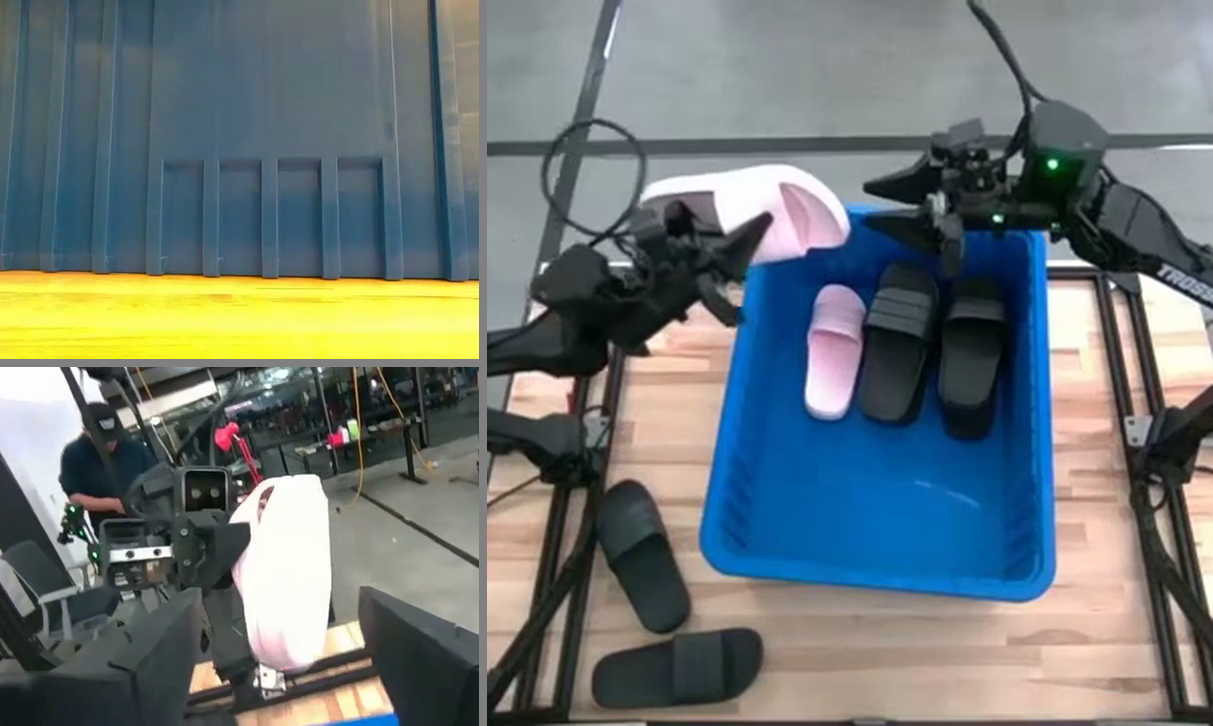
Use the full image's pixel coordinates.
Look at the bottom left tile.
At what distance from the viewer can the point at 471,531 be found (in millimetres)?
2718

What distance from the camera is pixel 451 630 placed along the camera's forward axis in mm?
72

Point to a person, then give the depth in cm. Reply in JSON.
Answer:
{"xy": [82, 469], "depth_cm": 175.0}

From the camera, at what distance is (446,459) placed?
4.554m

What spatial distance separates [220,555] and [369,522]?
365.2cm

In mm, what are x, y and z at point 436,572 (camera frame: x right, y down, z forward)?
(1458, 195, 2316)

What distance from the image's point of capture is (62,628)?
7.955 ft

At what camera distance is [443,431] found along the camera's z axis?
4444 mm

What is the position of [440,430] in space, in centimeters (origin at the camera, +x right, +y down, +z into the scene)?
(287.9, -166.5, 445.0)

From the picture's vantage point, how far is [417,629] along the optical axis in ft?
0.243

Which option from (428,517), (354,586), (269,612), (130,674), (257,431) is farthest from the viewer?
(257,431)

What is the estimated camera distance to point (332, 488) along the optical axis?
16.360 feet

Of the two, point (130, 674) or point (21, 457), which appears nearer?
point (130, 674)

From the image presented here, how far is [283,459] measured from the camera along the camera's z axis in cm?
490.1

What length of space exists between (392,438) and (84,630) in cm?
472.6

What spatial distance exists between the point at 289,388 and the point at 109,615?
3893 mm

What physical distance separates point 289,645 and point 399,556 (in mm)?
2836

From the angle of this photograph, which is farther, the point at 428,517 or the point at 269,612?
the point at 428,517
